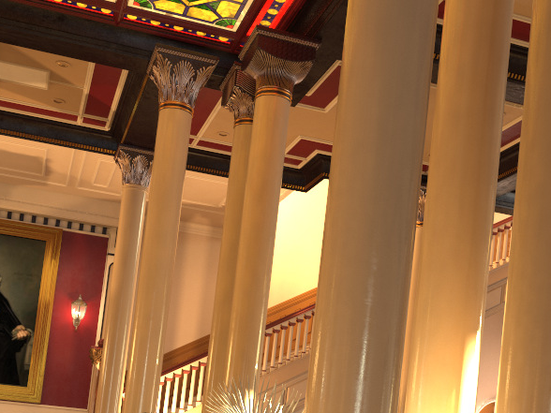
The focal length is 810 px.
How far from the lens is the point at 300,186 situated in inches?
516

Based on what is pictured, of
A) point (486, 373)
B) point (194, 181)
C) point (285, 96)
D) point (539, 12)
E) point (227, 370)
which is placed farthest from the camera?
point (486, 373)

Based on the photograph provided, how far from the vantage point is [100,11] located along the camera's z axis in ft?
29.4

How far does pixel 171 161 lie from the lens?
8.75 m

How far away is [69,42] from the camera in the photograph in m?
9.03

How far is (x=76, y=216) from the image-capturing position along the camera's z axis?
16.1m

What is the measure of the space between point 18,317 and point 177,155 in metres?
8.27

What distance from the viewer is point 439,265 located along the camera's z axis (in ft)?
13.3

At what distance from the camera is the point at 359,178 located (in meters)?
3.08

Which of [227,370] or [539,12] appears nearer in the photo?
[539,12]

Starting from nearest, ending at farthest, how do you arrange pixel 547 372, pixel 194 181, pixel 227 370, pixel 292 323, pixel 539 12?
pixel 547 372, pixel 539 12, pixel 227 370, pixel 292 323, pixel 194 181

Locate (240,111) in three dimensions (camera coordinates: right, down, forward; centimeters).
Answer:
(-40, -98, 919)

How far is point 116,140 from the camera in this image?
40.4 feet

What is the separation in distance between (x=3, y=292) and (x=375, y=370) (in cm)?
1397

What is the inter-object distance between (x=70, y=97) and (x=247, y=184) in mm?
4085

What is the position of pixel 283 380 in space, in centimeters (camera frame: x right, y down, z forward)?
(17, 284, 1319)

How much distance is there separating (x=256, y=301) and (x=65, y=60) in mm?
4218

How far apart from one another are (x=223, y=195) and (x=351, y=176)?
12156 mm

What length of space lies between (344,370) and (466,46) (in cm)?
213

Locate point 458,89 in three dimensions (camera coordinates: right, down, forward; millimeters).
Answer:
(904, -565, 4308)

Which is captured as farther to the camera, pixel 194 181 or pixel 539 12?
pixel 194 181

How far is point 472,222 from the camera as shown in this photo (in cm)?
410

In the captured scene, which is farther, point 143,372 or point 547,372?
point 143,372
